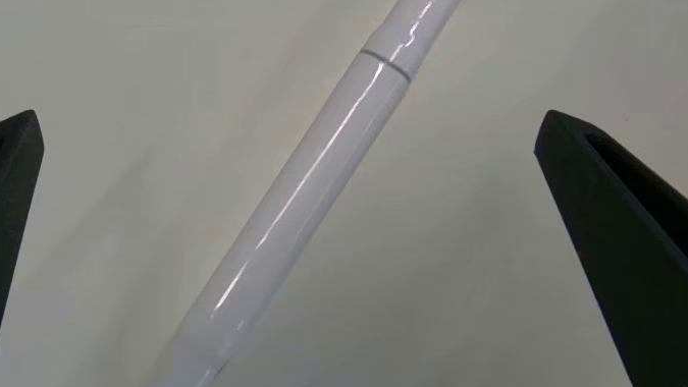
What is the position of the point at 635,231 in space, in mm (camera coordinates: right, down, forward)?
(40, 5, 99)

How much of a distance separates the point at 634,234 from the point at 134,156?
0.431ft

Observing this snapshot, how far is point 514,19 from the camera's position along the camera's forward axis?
0.196 metres

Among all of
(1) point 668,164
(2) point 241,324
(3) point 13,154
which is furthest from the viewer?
(1) point 668,164

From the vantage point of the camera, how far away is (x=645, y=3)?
199 mm

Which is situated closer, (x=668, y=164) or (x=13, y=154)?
(x=13, y=154)

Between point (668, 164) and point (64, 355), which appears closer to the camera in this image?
point (64, 355)

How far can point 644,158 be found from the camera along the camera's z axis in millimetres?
194

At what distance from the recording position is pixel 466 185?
0.189 metres

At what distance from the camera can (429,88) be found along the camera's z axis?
19.2 cm

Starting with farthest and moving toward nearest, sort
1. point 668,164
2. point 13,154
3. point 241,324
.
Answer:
point 668,164
point 241,324
point 13,154

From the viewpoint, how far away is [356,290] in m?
0.184

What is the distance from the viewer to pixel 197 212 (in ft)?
0.597

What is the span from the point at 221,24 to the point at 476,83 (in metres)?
0.075

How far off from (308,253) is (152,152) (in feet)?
0.173

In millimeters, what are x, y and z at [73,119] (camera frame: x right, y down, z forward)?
(-79, -21, 182)

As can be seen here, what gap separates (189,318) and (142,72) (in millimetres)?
72

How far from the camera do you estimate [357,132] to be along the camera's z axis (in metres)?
0.178

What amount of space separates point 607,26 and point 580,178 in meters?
0.102

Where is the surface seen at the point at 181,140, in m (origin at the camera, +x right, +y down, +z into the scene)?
(-0.047, -0.015, 0.184)

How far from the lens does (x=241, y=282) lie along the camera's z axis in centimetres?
17.1

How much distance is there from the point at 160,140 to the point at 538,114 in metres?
0.107
